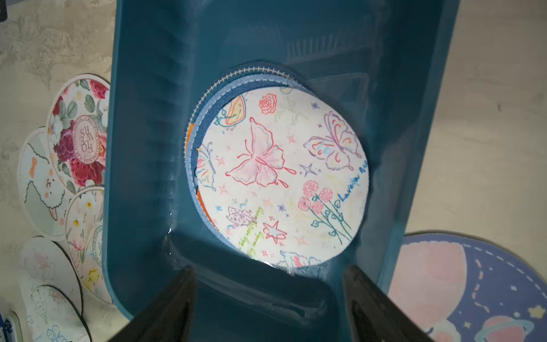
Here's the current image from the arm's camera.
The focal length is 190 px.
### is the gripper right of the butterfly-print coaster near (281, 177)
no

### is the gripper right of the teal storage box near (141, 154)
yes

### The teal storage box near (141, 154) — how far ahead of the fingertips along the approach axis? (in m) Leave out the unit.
0.130

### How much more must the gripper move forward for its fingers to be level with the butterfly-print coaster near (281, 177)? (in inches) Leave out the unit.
4.5

